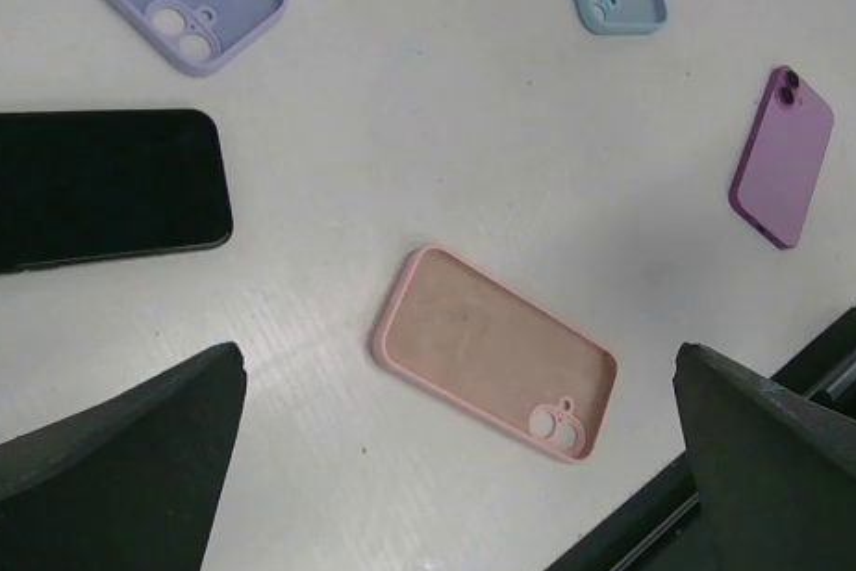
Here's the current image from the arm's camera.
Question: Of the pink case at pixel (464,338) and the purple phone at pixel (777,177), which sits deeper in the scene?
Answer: The purple phone

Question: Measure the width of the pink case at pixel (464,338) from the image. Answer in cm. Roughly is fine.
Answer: 7 cm

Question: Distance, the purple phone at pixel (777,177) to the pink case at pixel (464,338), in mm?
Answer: 301 mm

